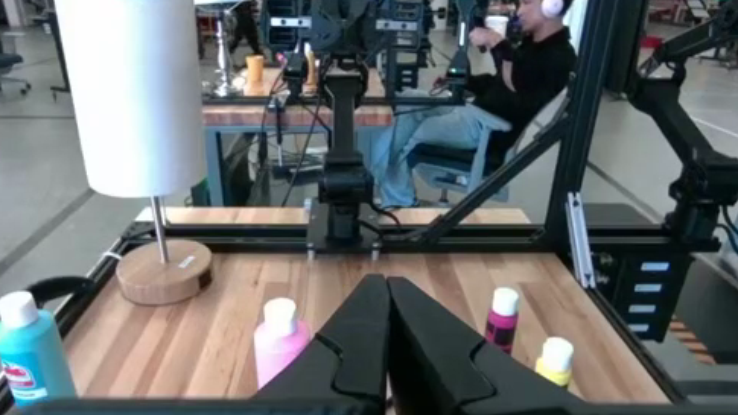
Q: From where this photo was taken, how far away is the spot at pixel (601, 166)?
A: Judging by eye, the spot at pixel (601, 166) is 3.49m from the camera.
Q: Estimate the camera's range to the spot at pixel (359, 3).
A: Along the camera's viewing axis, the spot at pixel (359, 3) is 0.55m out.
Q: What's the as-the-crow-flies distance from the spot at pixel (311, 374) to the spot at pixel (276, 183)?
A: The 3D distance between the spot at pixel (311, 374) and the spot at pixel (276, 183) comes to 2.92m.
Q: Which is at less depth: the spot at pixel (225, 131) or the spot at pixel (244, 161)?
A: In the comparison between the spot at pixel (225, 131) and the spot at pixel (244, 161), the closer to the camera is the spot at pixel (225, 131).
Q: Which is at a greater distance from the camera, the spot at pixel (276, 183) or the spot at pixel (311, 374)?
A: In terms of distance to the camera, between the spot at pixel (276, 183) and the spot at pixel (311, 374) the larger belongs to the spot at pixel (276, 183).
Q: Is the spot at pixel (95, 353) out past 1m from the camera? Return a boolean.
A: false
